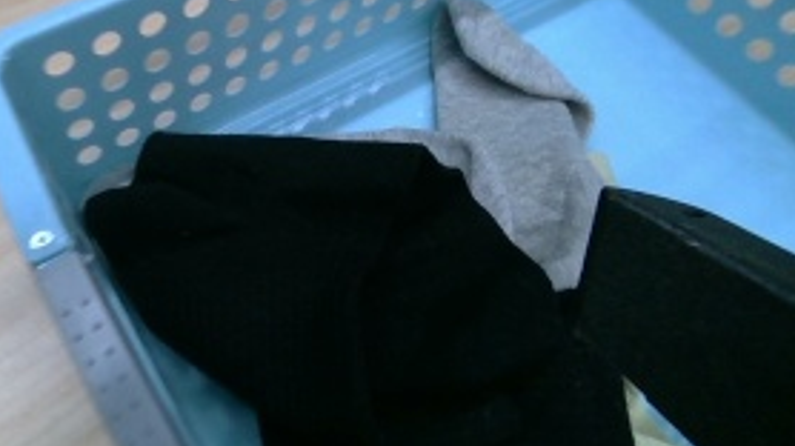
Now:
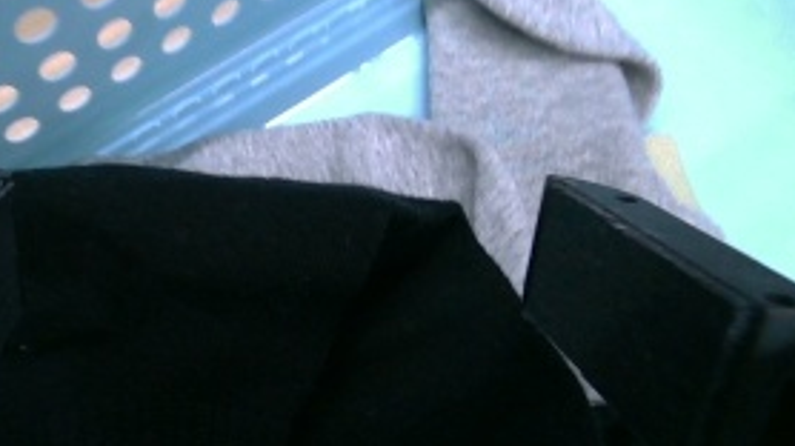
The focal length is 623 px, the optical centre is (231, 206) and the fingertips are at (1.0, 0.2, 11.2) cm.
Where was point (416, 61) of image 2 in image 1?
[427, 100]
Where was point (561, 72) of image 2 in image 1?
[527, 106]
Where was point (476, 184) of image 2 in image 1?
[471, 167]
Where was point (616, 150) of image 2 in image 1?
[563, 148]
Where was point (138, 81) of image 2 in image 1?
[239, 98]
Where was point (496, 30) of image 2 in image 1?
[483, 80]
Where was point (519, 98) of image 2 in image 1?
[499, 120]
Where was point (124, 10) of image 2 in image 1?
[246, 41]
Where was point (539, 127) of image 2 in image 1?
[512, 136]
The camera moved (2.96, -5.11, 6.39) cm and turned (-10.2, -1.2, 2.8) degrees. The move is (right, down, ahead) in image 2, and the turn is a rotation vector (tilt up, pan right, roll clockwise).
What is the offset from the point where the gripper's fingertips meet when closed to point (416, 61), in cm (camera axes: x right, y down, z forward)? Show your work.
Same point in image 1: (427, 100)
Lens distortion: small
Corrected for the turn = (427, 100) rotated by (10.2, 1.2, -2.8) degrees = (443, -31)
Shift in y = -31 − 61 = -92 px
Pixels from centre = -31 − 206 = -237 px
Depth = (focal length × move down − pixels from centre × move ahead) ÷ shift = (623 × (-5.11) − (-237) × 6.39) ÷ (-92) = (-3183.53 − (-1514.43)) ÷ (-92) = -1669.1 ÷ (-92) = 18.1 cm
Right of the camera = (x − centre x) × depth ÷ focal length = (416 − 231) × 18.1 ÷ 623 = 5.4 cm
Down from the camera = (y − centre y) × depth ÷ focal length = (61 − 206) × 18.1 ÷ 623 = -4.2 cm
From the fingertips = (right, down, depth) − fingertips = (5.4, -4.2, 18.1) − (1.0, 0.2, 11.2) = (4.4, -4.4, 6.9) cm
Would closing now pinch that exact spot? no
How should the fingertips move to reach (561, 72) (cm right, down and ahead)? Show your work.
Same point in image 1: (527, 106)
Lens distortion: small
Corrected for the turn = (527, 106) rotated by (10.2, 1.2, -2.8) degrees = (550, -30)
Shift in y = -30 − 72 = -102 px
Pixels from centre = -30 − 206 = -236 px
Depth = (focal length × move down − pixels from centre × move ahead) ÷ shift = (623 × (-5.11) − (-236) × 6.39) ÷ (-102) = (-3183.53 − (-1508.04)) ÷ (-102) = -1675.49 ÷ (-102) = 16.4 cm
Right of the camera = (x − centre x) × depth ÷ focal length = (561 − 231) × 16.4 ÷ 623 = 8.7 cm
Down from the camera = (y − centre y) × depth ÷ focal length = (72 − 206) × 16.4 ÷ 623 = -3.5 cm
From the fingertips = (right, down, depth) − fingertips = (8.7, -3.5, 16.4) − (1.0, 0.2, 11.2) = (7.7, -3.7, 5.2) cm
Would closing now pinch that exact spot? no
